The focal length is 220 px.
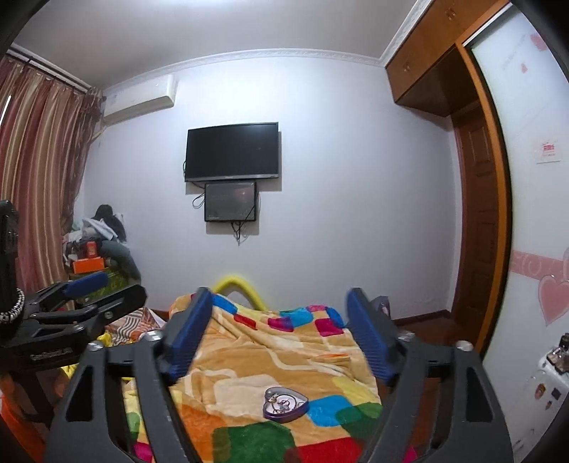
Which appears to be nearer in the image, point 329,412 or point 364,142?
point 329,412

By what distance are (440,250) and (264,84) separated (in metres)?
2.160

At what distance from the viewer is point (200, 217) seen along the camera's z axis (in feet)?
5.425

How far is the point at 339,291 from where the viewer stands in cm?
167.4

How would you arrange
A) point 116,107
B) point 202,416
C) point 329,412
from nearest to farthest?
point 202,416, point 329,412, point 116,107

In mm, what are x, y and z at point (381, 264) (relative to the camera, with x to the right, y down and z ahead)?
(850, 234, 1652)

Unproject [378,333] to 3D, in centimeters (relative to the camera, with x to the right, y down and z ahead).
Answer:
(4.7, 4.6, 8.8)

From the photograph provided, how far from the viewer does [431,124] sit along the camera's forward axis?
1.539 m

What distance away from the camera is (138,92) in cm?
142.5

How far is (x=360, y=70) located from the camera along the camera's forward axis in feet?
4.978

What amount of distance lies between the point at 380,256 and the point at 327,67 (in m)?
1.743

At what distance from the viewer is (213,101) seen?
5.169ft

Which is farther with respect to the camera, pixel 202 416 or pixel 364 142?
pixel 364 142

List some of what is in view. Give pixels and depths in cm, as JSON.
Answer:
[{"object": "blanket", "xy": [270, 356], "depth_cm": 57.0}, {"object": "orange box", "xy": [89, 265], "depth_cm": 117.4}]

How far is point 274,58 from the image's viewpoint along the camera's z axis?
5.016 ft

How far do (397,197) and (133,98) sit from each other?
2.550 metres

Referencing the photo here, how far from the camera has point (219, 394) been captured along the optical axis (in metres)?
0.411

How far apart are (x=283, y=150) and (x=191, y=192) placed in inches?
31.23
